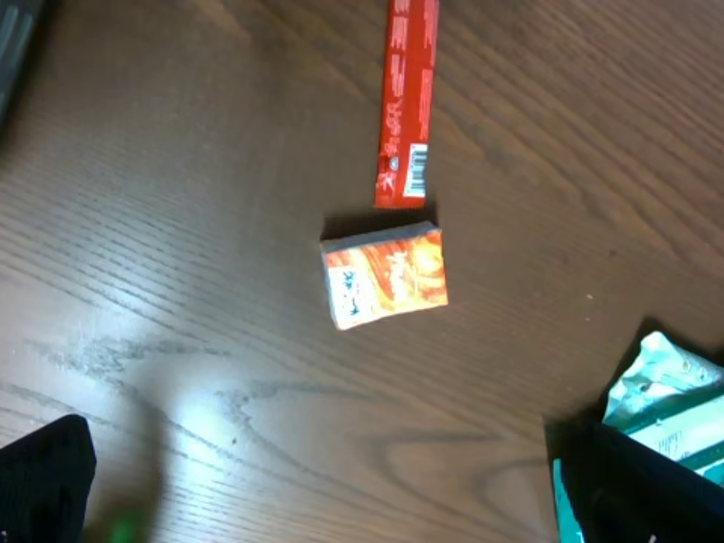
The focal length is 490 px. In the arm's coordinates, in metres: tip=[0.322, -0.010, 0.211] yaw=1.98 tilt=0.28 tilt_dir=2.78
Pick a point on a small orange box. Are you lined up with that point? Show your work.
Small orange box: pixel (385, 264)
Where the gripper would land: (251, 236)
Offset right in the image ≈ 0.077 m
Offset up in the image ≈ -0.013 m
Image right, in the arm's axes = (cos(yaw), sin(yaw)) = (cos(1.98), sin(1.98)) = (-0.398, 0.917)
Image up, in the arm's axes = (-sin(yaw), cos(yaw)) = (-0.917, -0.398)
Move = offset right * image right + offset up * image up = 0.077 * (-0.398, 0.917) + (-0.013) * (-0.917, -0.398) = (-0.019, 0.076) m
Target = tip + move = (0.322, -0.010) + (-0.019, 0.076) = (0.303, 0.066) m
Length of the move = sqrt((-0.019)^2 + 0.076^2) = 0.078 m
Lined up (within 0.02 m)? 0.078 >= 0.02, so no
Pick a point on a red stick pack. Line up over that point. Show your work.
Red stick pack: pixel (412, 24)
Where the gripper would land: (251, 236)
Offset right in the image ≈ 0.094 m
Offset up in the image ≈ 0.124 m
Image right, in the arm's axes = (cos(yaw), sin(yaw)) = (cos(1.98), sin(1.98)) = (-0.398, 0.917)
Image up, in the arm's axes = (-sin(yaw), cos(yaw)) = (-0.917, -0.398)
Move = offset right * image right + offset up * image up = 0.094 * (-0.398, 0.917) + 0.124 * (-0.917, -0.398) = (-0.151, 0.037) m
Target = tip + move = (0.322, -0.010) + (-0.151, 0.037) = (0.171, 0.027) m
Length of the move = sqrt((-0.151)^2 + 0.037^2) = 0.155 m
Lined up before moving (within 0.02 m)? 0.155 >= 0.02, so no
